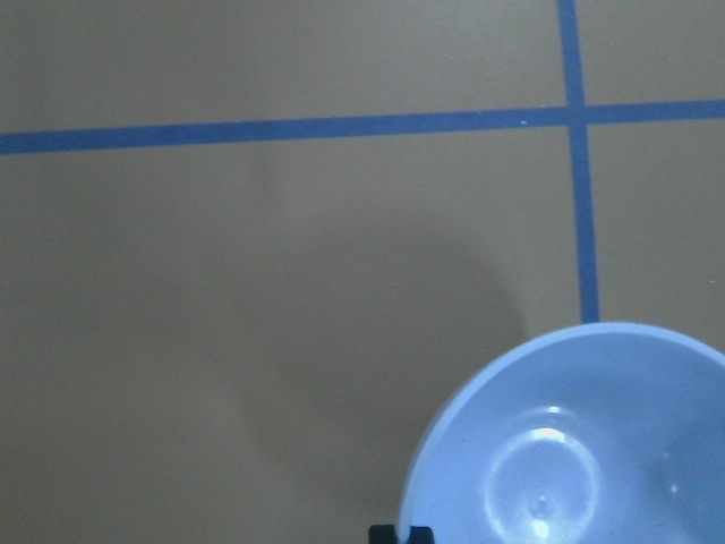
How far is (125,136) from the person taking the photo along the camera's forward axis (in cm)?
23.8

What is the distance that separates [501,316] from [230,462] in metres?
0.143

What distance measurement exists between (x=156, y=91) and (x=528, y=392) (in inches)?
8.13

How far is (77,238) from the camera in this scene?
23.5 centimetres

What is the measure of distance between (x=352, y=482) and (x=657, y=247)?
18.7cm

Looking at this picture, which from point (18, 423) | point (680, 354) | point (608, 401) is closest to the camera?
point (680, 354)

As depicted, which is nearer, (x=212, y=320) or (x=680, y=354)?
(x=680, y=354)

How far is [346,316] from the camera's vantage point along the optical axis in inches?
9.65

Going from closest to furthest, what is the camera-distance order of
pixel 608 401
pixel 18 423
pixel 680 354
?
pixel 680 354 < pixel 608 401 < pixel 18 423

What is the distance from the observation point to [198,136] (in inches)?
9.47

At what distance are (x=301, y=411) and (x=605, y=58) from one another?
0.742 ft

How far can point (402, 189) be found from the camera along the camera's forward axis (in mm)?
249

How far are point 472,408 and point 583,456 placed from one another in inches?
2.16

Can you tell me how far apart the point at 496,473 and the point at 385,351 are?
7.1 centimetres

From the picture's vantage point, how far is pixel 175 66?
0.787ft

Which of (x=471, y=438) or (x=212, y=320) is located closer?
(x=471, y=438)

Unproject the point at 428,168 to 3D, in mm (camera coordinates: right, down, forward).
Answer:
(31, -50, 250)

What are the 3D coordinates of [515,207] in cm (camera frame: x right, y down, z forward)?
(7.4, -3.2, 25.3)

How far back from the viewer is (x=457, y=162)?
25.1 centimetres

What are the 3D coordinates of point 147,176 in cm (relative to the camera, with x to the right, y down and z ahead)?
(-9.7, -4.4, 23.9)

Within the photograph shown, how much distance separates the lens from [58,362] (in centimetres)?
23.4

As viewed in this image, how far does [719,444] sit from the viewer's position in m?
0.185

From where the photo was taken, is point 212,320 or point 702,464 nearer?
point 702,464
